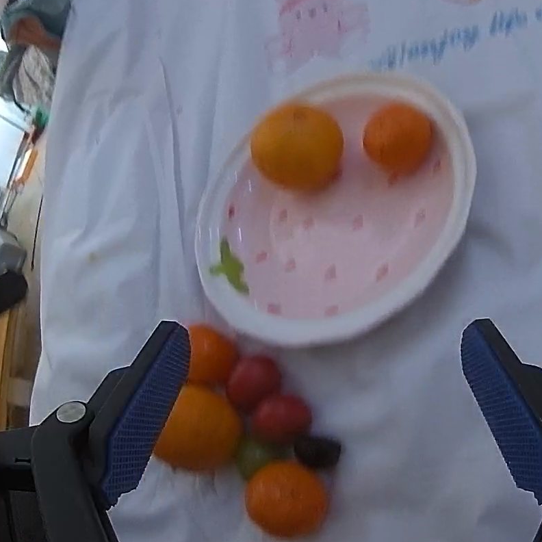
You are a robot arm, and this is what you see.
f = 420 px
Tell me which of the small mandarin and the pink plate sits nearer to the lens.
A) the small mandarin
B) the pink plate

B

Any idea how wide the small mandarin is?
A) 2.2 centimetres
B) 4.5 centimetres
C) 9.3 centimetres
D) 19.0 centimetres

B

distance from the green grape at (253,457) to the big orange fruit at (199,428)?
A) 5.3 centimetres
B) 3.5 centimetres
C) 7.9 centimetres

B

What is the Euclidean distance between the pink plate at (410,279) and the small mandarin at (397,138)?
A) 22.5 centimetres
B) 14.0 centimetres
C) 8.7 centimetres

C

